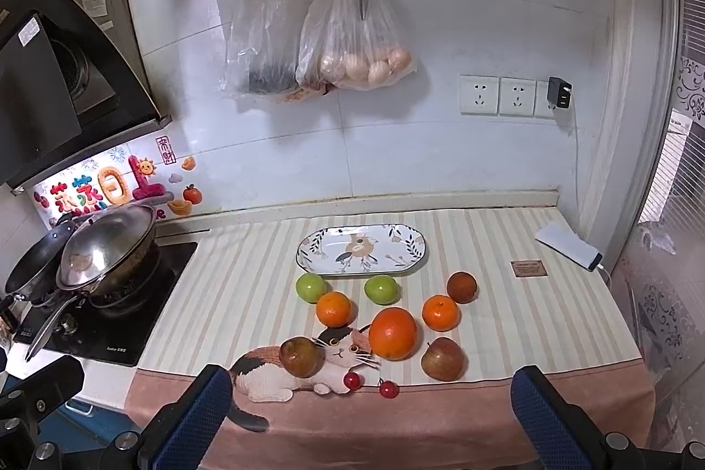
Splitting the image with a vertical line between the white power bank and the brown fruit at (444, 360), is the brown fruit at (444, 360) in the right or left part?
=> left
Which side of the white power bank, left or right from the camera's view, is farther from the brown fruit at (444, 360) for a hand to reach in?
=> right
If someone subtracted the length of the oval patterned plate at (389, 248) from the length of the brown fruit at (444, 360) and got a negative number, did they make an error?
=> no
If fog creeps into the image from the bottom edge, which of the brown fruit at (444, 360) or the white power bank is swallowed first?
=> the brown fruit
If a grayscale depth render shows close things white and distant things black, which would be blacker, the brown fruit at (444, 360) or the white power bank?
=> the white power bank
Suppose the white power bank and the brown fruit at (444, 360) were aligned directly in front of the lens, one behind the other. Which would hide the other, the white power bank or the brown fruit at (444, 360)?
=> the brown fruit
